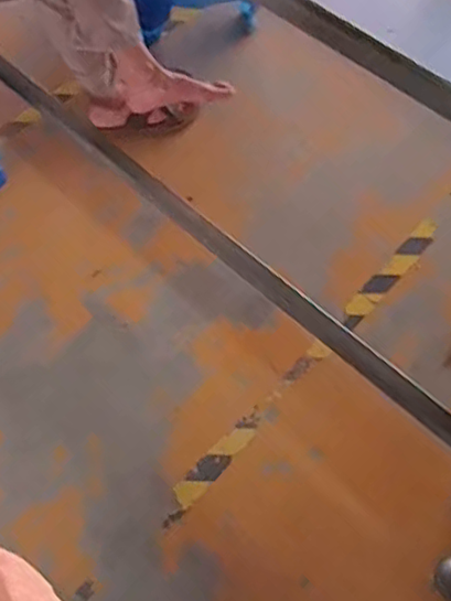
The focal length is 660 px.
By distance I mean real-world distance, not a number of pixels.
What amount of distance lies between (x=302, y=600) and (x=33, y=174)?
40.62 inches

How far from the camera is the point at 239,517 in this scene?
121.0 centimetres

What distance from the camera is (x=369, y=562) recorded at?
1254 mm

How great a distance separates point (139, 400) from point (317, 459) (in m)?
0.360

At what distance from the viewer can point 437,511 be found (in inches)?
49.36

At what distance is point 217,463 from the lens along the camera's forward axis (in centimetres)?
126.0

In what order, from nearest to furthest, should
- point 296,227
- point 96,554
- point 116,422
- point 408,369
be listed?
point 96,554
point 116,422
point 408,369
point 296,227

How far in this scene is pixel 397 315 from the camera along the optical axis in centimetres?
147.6

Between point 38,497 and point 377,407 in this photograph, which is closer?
point 38,497

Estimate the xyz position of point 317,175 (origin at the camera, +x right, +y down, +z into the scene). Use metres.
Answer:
(0.240, -0.331, 1.747)

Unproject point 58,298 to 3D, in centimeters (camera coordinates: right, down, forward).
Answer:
(-35.2, -0.5, 137.1)

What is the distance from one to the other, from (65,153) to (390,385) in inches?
33.97

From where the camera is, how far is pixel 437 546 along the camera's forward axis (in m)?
1.228

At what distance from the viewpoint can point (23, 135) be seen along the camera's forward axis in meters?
1.528

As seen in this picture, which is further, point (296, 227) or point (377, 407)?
point (296, 227)

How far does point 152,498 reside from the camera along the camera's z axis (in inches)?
47.97

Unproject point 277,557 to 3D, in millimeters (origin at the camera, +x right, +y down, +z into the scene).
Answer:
(90, 454, 1198)

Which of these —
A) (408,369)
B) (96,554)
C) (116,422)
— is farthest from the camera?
(408,369)

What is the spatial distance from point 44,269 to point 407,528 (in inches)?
34.56

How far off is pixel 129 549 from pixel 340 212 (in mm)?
994

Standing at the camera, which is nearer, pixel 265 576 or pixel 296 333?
pixel 265 576

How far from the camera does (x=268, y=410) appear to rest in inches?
51.27

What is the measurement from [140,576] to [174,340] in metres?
0.460
